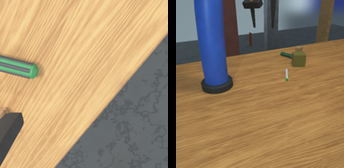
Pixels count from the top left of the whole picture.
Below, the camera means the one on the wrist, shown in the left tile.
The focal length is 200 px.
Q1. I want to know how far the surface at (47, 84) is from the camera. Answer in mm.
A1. around 217 mm

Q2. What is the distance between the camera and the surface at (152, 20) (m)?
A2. around 0.174 m

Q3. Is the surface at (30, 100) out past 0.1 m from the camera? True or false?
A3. true

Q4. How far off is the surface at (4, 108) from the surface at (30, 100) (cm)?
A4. around 3.0 cm

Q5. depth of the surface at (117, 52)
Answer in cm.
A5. around 19.1 cm

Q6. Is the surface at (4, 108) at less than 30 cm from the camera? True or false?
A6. true

